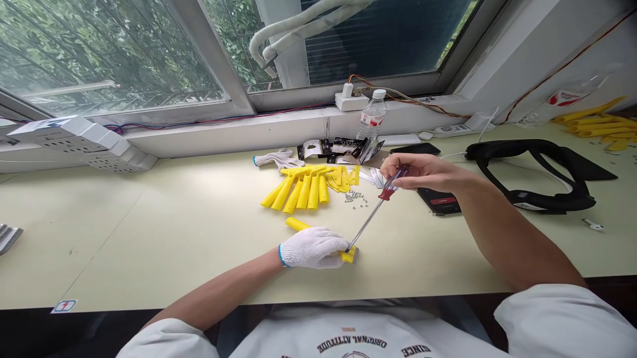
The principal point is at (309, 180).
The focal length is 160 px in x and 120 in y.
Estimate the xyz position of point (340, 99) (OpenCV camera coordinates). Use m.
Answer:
(0.101, -0.348, 0.513)

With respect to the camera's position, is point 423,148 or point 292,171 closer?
point 292,171

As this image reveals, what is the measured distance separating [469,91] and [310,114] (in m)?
0.50

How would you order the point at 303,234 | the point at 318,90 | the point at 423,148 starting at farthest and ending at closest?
1. the point at 423,148
2. the point at 318,90
3. the point at 303,234

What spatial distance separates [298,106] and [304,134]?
15.4cm

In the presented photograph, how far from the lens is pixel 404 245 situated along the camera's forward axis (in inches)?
13.98

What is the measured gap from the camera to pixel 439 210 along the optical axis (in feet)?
1.30

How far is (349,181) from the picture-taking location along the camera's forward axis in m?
0.49

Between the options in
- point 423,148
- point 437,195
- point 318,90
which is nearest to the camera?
point 437,195

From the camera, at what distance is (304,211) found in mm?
437

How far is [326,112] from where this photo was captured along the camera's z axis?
1.768ft

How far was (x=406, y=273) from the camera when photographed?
1.088ft

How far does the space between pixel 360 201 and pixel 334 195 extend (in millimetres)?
73

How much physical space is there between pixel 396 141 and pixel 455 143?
186mm

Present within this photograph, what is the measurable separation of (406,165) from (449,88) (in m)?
0.58

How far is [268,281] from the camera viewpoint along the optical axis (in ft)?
1.00

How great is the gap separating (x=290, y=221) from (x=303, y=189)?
0.12 metres

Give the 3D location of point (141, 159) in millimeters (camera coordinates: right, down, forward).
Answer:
(-671, -109, 629)

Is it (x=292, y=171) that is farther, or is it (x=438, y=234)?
(x=292, y=171)

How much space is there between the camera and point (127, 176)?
0.63m

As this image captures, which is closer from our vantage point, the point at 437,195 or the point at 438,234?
the point at 438,234

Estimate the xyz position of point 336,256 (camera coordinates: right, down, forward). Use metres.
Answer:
(0.051, 0.193, 0.302)

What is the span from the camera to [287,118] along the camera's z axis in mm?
541
